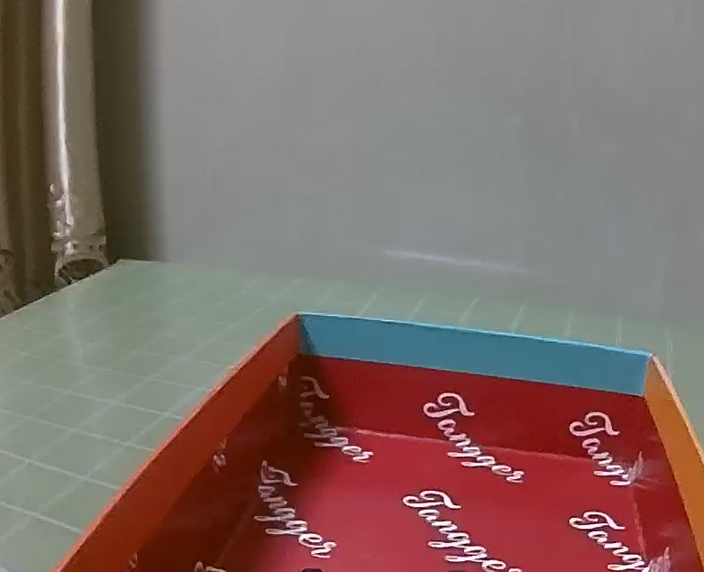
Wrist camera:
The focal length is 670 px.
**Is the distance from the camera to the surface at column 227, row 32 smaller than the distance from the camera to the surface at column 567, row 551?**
Nope

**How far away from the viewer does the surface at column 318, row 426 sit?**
32.3 centimeters

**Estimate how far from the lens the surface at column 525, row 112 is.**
54.1 centimeters

